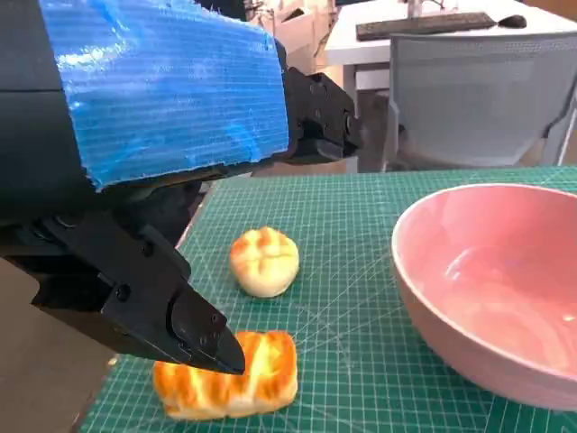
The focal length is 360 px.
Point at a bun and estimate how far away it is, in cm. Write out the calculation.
Position in the image: (263, 261)
Edges: (240, 237), (289, 286)
Span in the image = √((289 − 240)² + (286 − 237)²) = 69 px
Physical span ≈ 7.3 cm
Depth = focal length × physical span / span in the image = 360 × 7.3 / 69 = 38.1 cm
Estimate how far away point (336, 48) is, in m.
1.128
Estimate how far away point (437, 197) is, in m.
0.313
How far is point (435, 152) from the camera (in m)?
1.121
